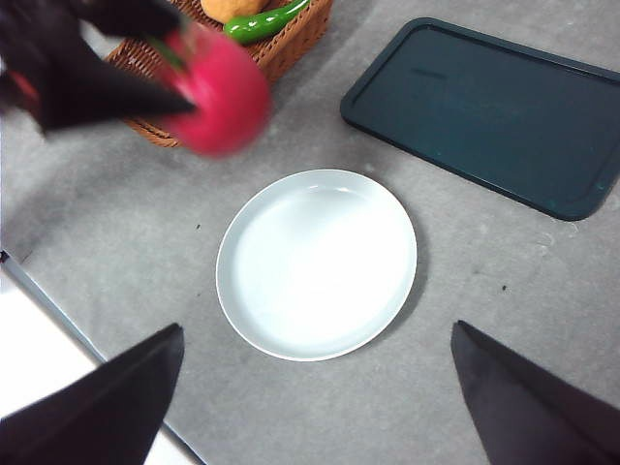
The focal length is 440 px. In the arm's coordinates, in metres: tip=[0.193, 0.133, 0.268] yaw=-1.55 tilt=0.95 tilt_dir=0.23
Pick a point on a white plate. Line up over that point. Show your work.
White plate: pixel (317, 257)
Where the gripper would land: (407, 437)
Offset right in the image ≈ -0.066 m
Offset up in the image ≈ 0.152 m
Image right, in the arm's axes = (cos(yaw), sin(yaw)) = (cos(-1.55), sin(-1.55)) = (0.021, -1.000)
Image up, in the arm's axes = (-sin(yaw), cos(yaw)) = (1.000, 0.021)
Move = offset right * image right + offset up * image up = -0.066 * (0.021, -1.000) + 0.152 * (1.000, 0.021) = (0.151, 0.069) m
Goal = tip + move = (0.193, 0.133) + (0.151, 0.069) = (0.344, 0.202) m
Distance to move = sqrt(0.151^2 + 0.069^2) = 0.166 m
Already lined up (within 0.02 m)? 0.166 >= 0.02, so no
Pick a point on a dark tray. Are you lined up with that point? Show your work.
Dark tray: pixel (517, 118)
Where the gripper would land: (407, 437)
Offset right in the image ≈ 0.134 m
Offset up in the image ≈ 0.274 m
Image right, in the arm's axes = (cos(yaw), sin(yaw)) = (cos(-1.55), sin(-1.55)) = (0.021, -1.000)
Image up, in the arm's axes = (-sin(yaw), cos(yaw)) = (1.000, 0.021)
Move = offset right * image right + offset up * image up = 0.134 * (0.021, -1.000) + 0.274 * (1.000, 0.021) = (0.277, -0.128) m
Goal = tip + move = (0.193, 0.133) + (0.277, -0.128) = (0.470, 0.005) m
Distance to move = sqrt(0.277^2 + (-0.128)^2) = 0.305 m
Lined up (within 0.02 m)? 0.305 >= 0.02, so no
